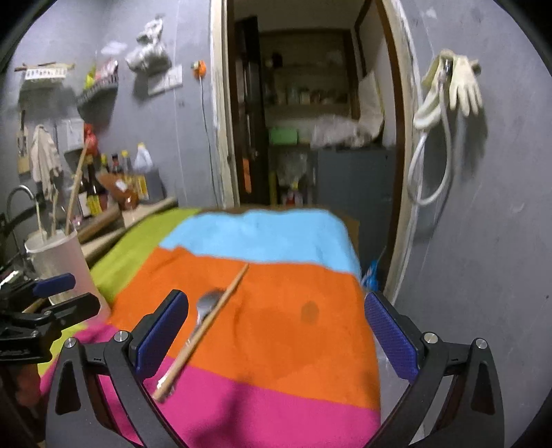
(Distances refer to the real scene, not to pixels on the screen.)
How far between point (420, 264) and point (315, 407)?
0.88 m

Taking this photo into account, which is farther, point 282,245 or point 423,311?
point 423,311

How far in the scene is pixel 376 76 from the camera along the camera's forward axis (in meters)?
1.09

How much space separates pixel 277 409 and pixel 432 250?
860 mm

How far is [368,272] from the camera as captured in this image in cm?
117.8

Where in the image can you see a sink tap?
(23,187)

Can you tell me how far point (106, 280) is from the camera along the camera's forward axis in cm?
29.0

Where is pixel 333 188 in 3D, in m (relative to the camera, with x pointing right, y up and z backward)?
(0.317, 0.220, -1.080)

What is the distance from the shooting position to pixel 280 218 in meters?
0.45

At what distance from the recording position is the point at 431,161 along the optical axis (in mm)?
590

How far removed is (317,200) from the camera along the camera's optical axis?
1146 mm

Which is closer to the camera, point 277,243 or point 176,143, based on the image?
point 277,243

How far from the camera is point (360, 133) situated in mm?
1028

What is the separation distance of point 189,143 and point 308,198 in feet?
3.51

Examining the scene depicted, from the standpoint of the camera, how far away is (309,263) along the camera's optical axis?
1.004 ft

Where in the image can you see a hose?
(448, 142)

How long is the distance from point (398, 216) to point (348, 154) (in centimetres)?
42.5

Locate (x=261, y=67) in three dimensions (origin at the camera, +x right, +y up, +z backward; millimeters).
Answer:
(-105, 1365, -1390)

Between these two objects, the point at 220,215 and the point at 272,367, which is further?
the point at 220,215
